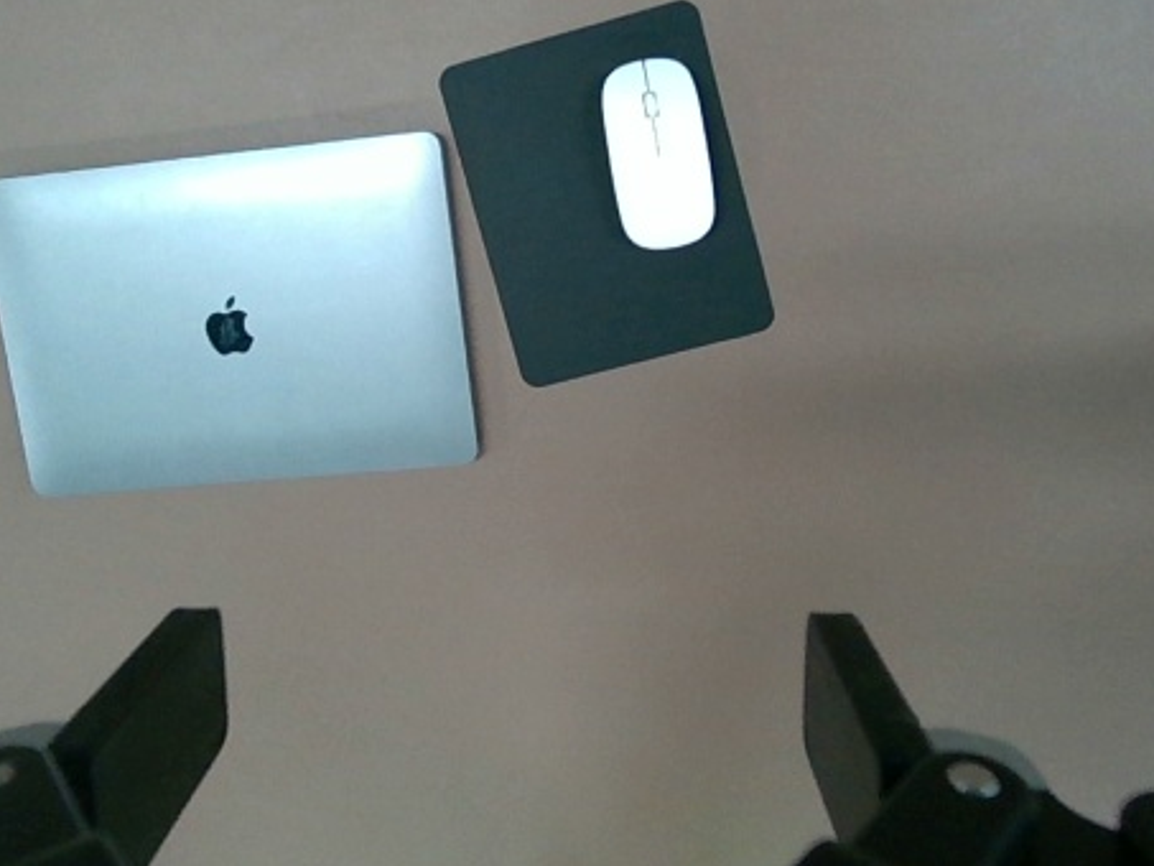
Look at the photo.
### If the image were displayed upside down on a monitor, which of the laptop or the white mouse would a viewer see further down the screen?
The white mouse.

### If the laptop were pushed sideways until it fit snugly against the white mouse, which way would it travel in the photo, right or left?
Right.

### A person faces the camera. To push the white mouse toward the laptop, which way should they slide it, their left or right?
Right.

### From a fixed spot the same distance from both, which of the white mouse or the laptop would need less zoom to fill the frame?
The laptop.

### Were the photo printed and hung upside down on a wall, which of the white mouse or the laptop would be seen nearer the ceiling?
The laptop.

